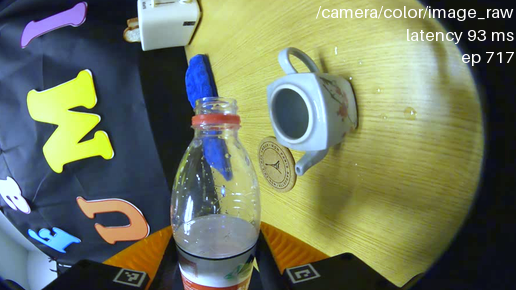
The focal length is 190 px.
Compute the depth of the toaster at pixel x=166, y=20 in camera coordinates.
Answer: About 0.280 meters
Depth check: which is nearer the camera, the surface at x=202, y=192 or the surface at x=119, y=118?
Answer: The surface at x=202, y=192
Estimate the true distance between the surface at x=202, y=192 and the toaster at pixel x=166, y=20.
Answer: About 0.424 meters
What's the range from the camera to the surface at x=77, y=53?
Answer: About 0.295 meters
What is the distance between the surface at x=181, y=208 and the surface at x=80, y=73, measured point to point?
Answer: About 0.632 meters
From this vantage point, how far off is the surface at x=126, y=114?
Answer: About 0.445 meters
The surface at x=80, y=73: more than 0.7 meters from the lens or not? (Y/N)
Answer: N
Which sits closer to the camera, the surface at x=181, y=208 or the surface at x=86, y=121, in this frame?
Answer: The surface at x=181, y=208
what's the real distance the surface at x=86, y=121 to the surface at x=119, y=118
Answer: About 0.123 meters
